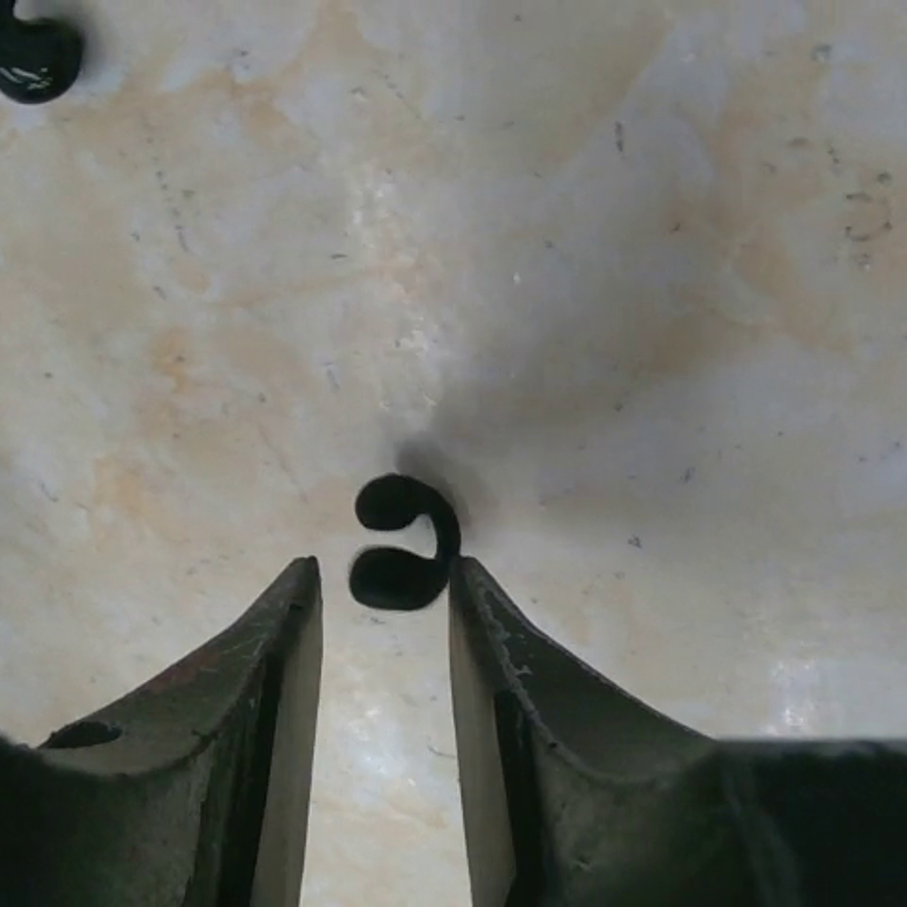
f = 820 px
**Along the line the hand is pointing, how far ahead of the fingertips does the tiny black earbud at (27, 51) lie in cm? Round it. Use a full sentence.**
Ignoring sideways offset, the tiny black earbud at (27, 51) is ahead of the fingertips along the gripper's axis by 7 cm.

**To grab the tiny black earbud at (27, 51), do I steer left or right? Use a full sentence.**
Relative to the end effector, the tiny black earbud at (27, 51) falls on the left.

